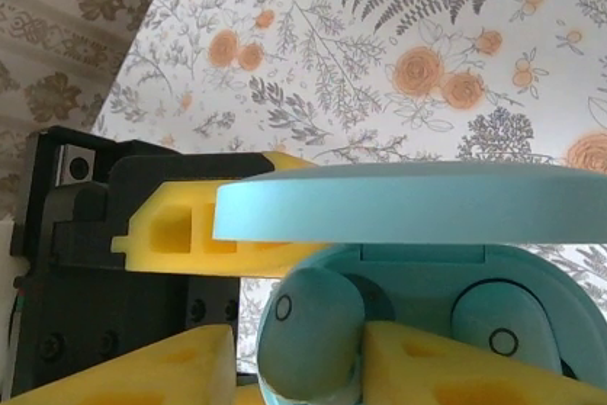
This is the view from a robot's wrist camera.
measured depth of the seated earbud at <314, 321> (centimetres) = 9
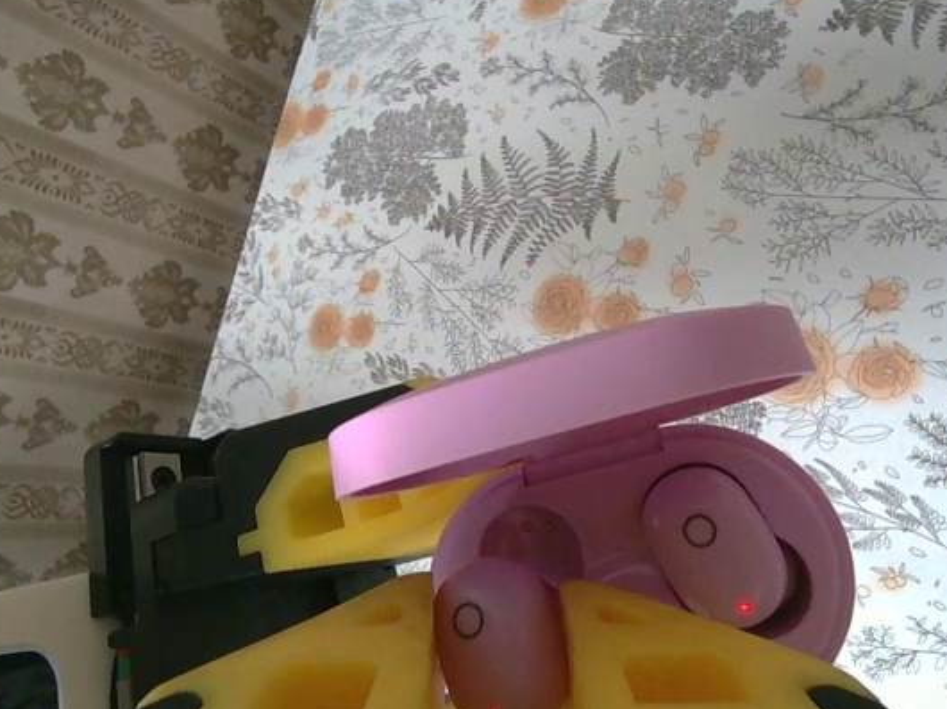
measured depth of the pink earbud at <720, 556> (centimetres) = 9
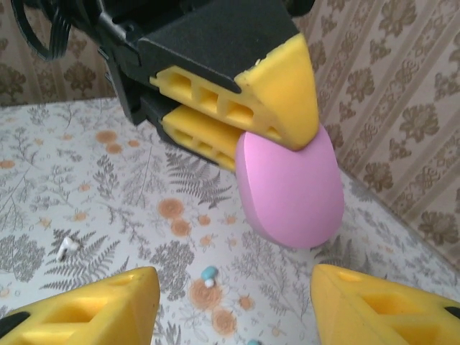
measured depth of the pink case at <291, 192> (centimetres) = 11
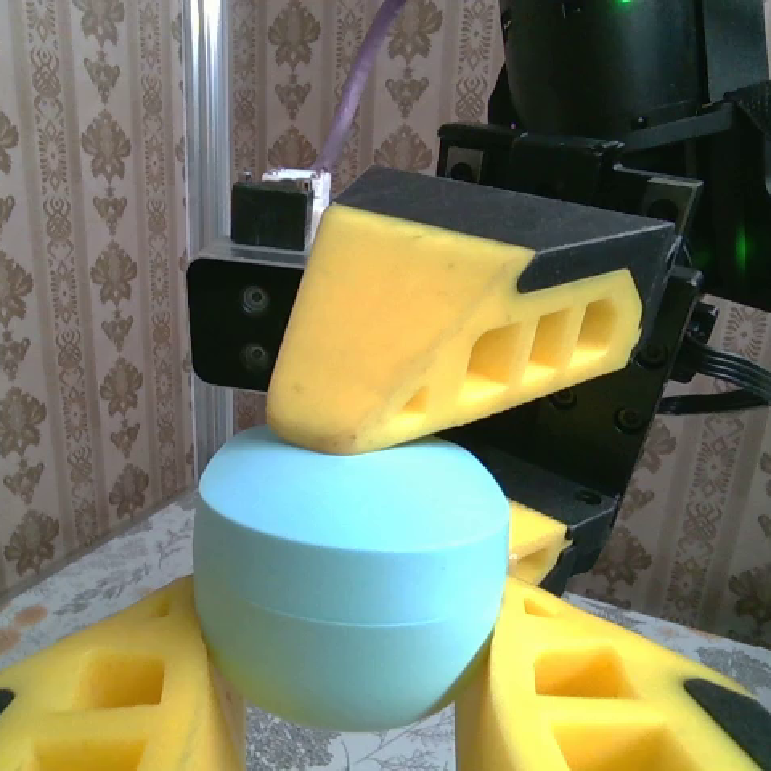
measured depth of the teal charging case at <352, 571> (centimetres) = 6
